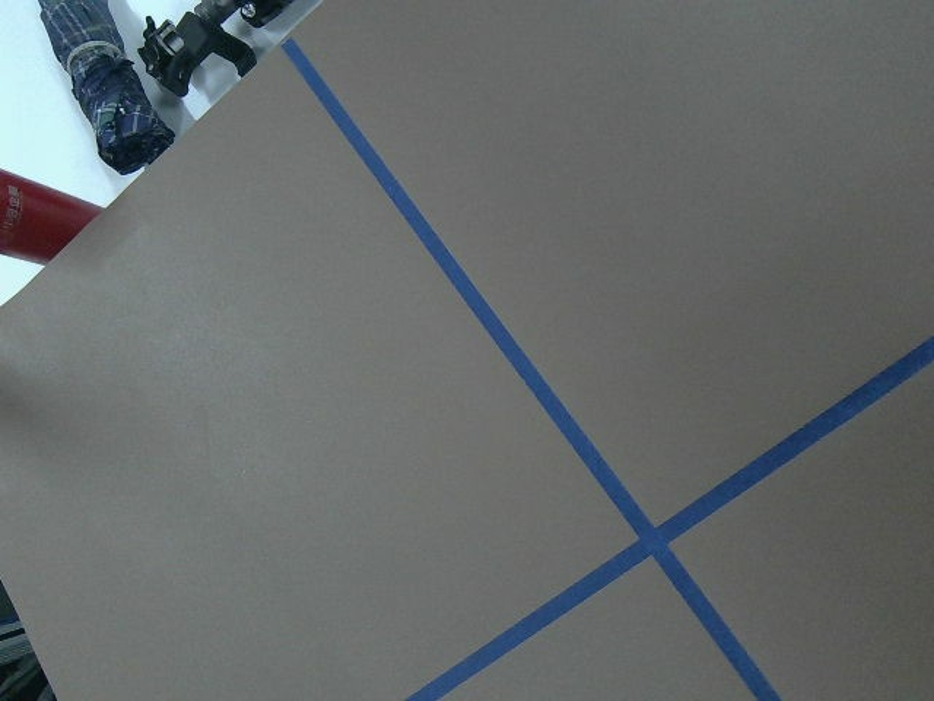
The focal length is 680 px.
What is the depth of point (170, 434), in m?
0.463
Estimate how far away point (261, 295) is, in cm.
45.3
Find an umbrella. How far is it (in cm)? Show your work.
Pixel: (132, 132)
Endpoints: (73, 92), (130, 63)
Apparent size = √((130 − 73)² + (92 − 63)²) = 64 px
Actual size ≈ 5.4 cm
Distance from the camera = focal length × actual size ÷ apparent size = 680 × 5.4 ÷ 64 = 57.4 cm
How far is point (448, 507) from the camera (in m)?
0.403
